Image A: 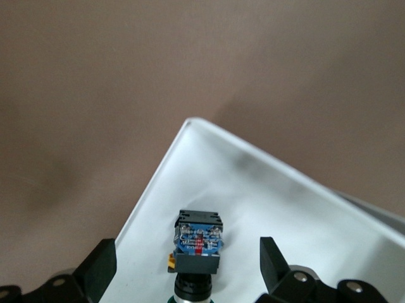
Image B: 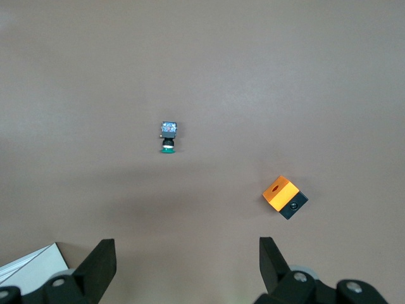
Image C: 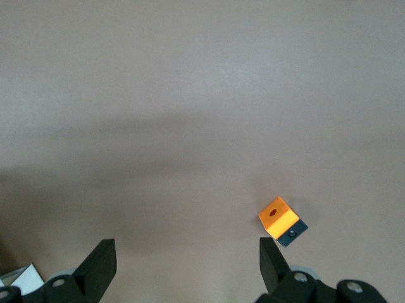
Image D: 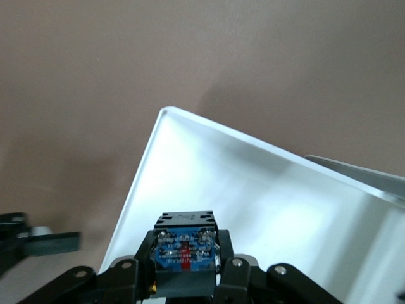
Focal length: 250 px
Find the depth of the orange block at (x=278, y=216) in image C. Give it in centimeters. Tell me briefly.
Around 54.1 centimetres.

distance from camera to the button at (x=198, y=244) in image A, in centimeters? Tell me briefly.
I'd say 21.7 centimetres.

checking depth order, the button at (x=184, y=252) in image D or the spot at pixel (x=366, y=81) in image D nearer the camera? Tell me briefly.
That would be the button at (x=184, y=252) in image D.

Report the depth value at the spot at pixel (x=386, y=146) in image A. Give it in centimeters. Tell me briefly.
It's 29.3 centimetres away.

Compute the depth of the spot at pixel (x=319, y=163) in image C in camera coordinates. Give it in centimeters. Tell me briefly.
I'd say 58.1 centimetres.

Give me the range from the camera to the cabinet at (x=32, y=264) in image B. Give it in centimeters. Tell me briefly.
58.0 centimetres from the camera.

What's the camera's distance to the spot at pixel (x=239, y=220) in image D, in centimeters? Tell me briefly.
Close to 27.5 centimetres.

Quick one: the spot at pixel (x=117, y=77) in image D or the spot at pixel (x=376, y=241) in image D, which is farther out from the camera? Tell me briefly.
Looks like the spot at pixel (x=117, y=77) in image D.

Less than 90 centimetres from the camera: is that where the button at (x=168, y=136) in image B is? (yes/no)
Yes

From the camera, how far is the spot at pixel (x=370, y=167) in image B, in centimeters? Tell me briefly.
Close to 64.0 centimetres.

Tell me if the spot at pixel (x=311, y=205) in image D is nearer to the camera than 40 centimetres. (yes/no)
Yes

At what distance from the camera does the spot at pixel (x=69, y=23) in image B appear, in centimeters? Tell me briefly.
Somewhere near 60.9 centimetres.

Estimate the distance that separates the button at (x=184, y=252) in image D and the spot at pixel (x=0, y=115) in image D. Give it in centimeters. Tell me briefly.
It comes to 28.7 centimetres.

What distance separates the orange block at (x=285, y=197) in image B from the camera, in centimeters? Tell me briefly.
About 57.9 centimetres.

